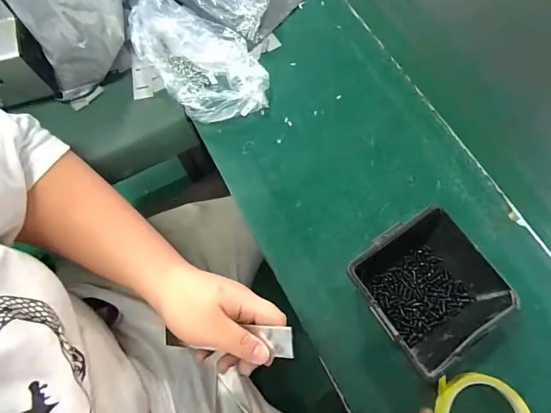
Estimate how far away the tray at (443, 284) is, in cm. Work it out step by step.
Edges: (381, 236), (474, 343)
Real size ~ 14.3 cm
Apparent size = sqrt((474 - 381)**2 + (343 - 236)**2) = 142 px
Focal length ~ 340 px
Depth = focal length * real size / apparent size = 340 * 14.3 / 142 = 34.2 cm
